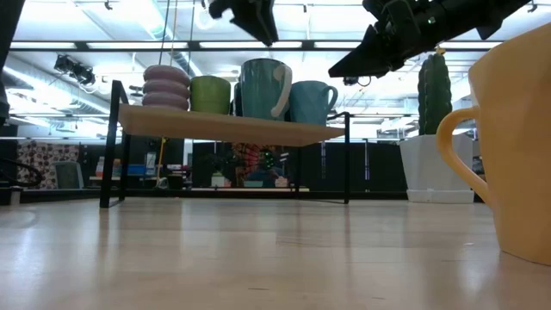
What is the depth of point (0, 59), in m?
0.403
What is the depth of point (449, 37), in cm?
36.8
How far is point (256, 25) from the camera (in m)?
0.476
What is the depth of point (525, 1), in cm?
34.8
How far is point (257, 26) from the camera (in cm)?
47.6
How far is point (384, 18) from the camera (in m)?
0.392
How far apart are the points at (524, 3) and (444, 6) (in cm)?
10.2
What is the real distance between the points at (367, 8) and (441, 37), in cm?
11.3
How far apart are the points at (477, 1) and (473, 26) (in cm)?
3.0
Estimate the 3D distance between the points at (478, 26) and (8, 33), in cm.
65.4
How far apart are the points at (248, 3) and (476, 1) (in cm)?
30.8
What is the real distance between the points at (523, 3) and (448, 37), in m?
0.094
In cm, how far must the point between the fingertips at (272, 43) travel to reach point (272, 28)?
2.8
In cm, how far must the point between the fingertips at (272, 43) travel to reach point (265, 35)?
2.9
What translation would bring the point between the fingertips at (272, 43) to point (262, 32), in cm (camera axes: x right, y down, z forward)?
-1.7, -0.7, -2.9
